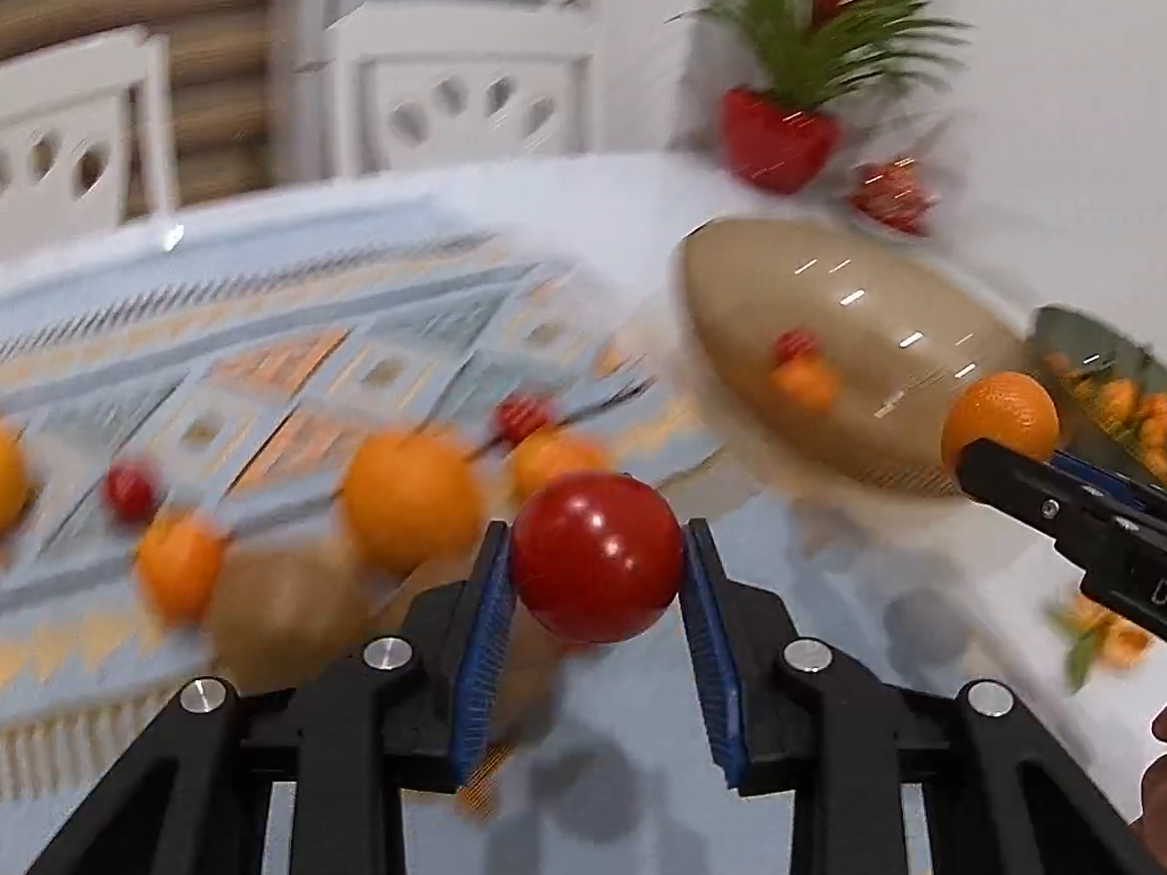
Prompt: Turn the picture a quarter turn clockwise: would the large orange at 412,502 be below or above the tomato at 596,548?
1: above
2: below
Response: 1

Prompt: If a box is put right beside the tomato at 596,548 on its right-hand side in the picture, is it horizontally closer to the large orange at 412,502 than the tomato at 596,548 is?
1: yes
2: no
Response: 2

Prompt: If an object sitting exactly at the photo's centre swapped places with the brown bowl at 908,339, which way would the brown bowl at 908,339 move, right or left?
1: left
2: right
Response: 1

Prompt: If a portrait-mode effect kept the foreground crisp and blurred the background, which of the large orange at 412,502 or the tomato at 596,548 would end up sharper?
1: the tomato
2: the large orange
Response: 1

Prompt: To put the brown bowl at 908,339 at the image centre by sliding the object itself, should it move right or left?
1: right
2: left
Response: 2

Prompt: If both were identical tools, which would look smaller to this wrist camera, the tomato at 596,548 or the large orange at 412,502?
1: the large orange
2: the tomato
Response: 1

